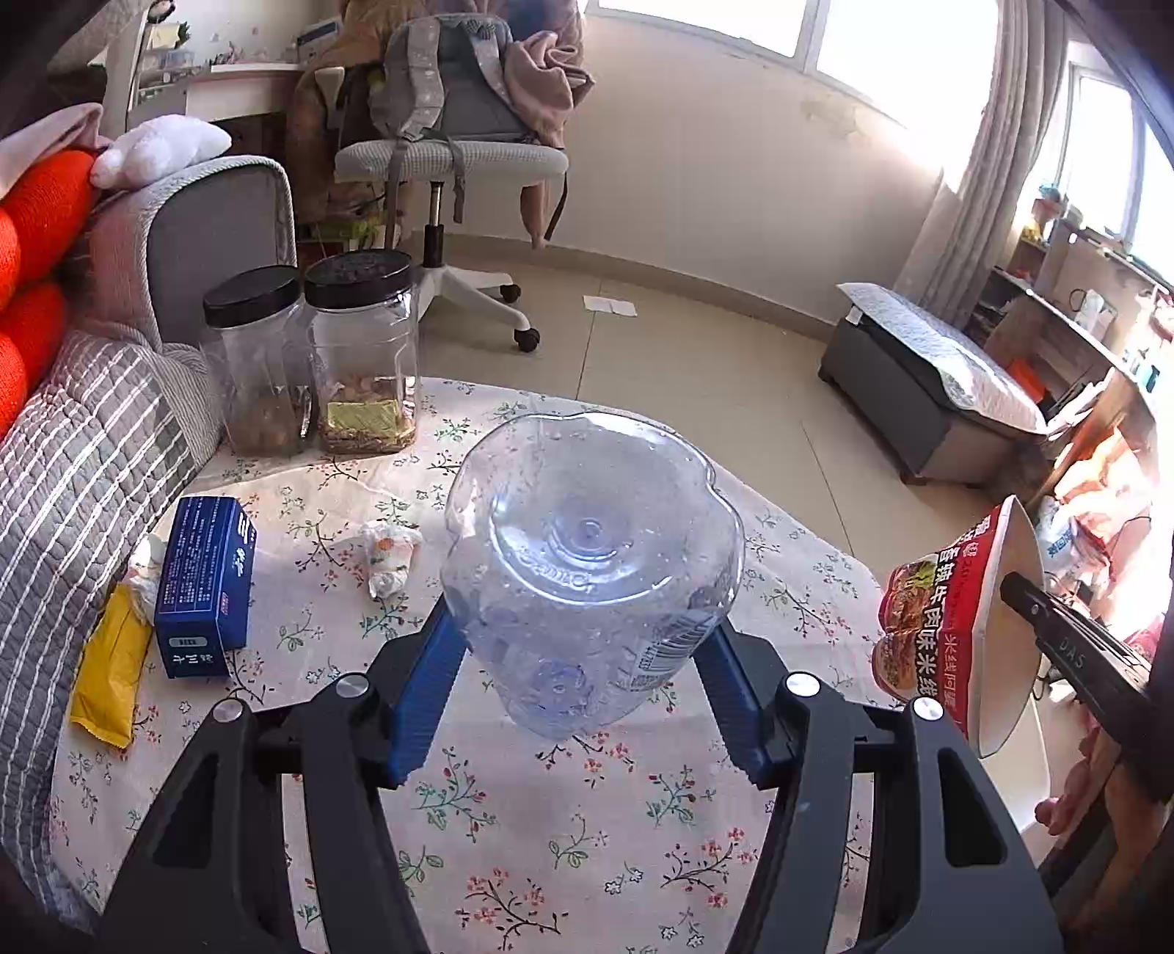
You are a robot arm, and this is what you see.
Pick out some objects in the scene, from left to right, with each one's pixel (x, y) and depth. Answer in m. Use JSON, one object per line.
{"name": "clear jar with black lid", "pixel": [252, 346], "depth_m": 0.279}
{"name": "clear jar with black lid", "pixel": [362, 305], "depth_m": 0.284}
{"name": "small white wrapper", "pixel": [391, 548], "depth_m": 0.281}
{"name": "office chair", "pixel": [513, 166], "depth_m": 0.705}

